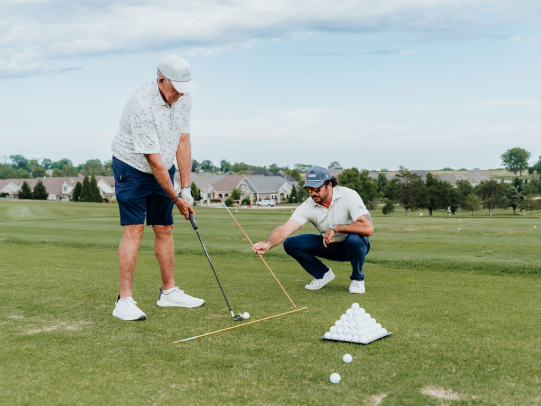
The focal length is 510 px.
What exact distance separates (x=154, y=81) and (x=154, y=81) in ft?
0.07

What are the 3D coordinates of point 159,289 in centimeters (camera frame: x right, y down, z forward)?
(-135, 106, 623)

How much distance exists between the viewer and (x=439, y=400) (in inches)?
111

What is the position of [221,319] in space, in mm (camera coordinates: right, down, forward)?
(-453, 1064, 4703)

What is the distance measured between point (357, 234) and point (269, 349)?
2.53 m

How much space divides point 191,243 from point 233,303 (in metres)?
7.82

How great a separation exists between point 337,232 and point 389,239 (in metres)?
8.75

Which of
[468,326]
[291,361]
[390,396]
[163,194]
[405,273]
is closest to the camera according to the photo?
[390,396]

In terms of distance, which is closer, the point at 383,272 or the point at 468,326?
the point at 468,326

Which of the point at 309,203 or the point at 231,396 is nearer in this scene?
the point at 231,396

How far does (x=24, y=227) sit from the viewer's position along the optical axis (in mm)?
20344

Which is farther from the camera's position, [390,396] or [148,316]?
[148,316]

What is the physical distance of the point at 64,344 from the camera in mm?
3881

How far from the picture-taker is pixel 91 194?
72.4 meters

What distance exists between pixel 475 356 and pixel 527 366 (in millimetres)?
331

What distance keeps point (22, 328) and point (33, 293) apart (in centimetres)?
160

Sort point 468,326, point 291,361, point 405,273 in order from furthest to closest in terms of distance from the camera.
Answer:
point 405,273 > point 468,326 > point 291,361

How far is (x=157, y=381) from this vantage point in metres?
3.13

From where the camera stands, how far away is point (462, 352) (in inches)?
142

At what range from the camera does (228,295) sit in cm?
584

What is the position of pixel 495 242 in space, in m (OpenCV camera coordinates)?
(5.40, 0.95, 12.32)

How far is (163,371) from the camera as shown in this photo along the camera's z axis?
10.8 feet

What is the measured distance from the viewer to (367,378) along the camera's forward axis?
3158mm
